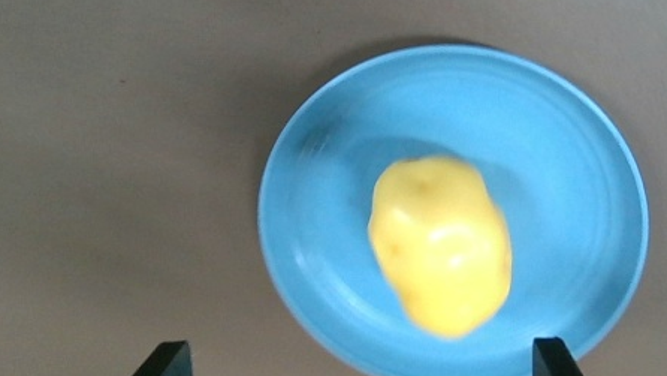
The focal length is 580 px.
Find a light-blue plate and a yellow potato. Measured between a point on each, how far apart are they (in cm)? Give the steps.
Light-blue plate: pixel (555, 162), depth: about 29.0 cm
Yellow potato: pixel (438, 237), depth: about 25.2 cm
Gap in the image plane: about 6.8 cm
Depth gap = 29.0 - 25.2 = 3.8 cm
Total distance = sqrt(gap in the image plane^2 + depth gap^2) = sqrt(6.8^2 + 3.8^2) = 7.8 cm
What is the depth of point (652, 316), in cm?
32.0
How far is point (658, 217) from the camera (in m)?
0.301
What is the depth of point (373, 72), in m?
0.281
